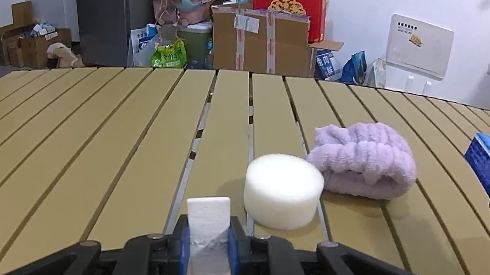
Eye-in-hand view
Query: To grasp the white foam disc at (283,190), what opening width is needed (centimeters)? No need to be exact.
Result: 6 centimeters.
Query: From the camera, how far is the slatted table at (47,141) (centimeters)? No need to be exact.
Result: 33 centimeters.
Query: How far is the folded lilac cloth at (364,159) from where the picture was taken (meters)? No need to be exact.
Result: 0.22 meters.
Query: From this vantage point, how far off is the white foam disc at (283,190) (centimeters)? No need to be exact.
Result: 21 centimeters.
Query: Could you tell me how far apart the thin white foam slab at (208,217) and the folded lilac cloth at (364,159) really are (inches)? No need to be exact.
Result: 6 inches.
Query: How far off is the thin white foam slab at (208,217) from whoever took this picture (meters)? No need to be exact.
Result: 0.13 meters.
